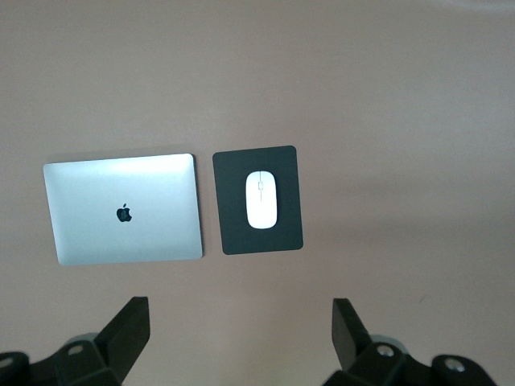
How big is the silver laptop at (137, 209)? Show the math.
Real size ≈ 30.4 cm
Opposite edges: (51, 216), (197, 205)
Size in the image = √((197 - 51)² + (216 - 205)²) = 146 px
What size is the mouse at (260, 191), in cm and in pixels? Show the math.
Real size ≈ 11.5 cm
Opposite edges: (260, 170), (262, 228)
Size in the image = √((262 - 260)² + (228 - 170)²) = 58 px
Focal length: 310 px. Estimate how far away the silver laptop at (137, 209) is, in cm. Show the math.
Distance = focal length · real size / size in the image = 310 · 30.4 / 146 = 64.5 cm
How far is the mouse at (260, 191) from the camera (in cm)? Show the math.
Distance = focal length · real size / size in the image = 310 · 11.5 / 58 = 61.5 cm
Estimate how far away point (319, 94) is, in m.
0.590
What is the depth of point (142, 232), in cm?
62.6
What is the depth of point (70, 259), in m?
0.641
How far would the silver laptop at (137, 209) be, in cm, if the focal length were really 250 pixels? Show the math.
Distance = focal length · real size / size in the image = 250 · 30.4 / 146 = 52.1 cm
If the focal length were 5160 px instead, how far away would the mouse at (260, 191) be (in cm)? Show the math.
Distance = focal length · real size / size in the image = 5160 · 11.5 / 58 = 1023.1 cm
